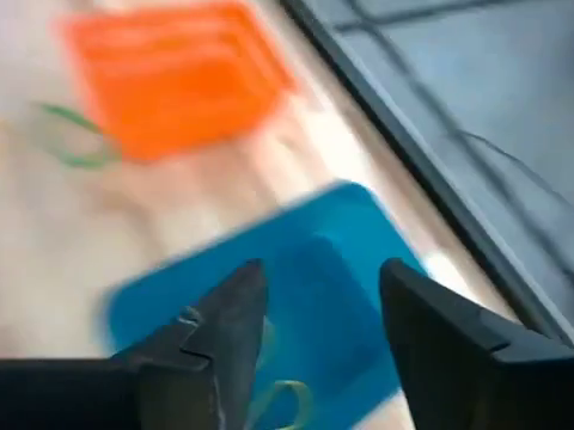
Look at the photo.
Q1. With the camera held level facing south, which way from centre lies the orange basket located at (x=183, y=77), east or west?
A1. east

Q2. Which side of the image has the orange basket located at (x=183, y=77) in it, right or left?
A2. left

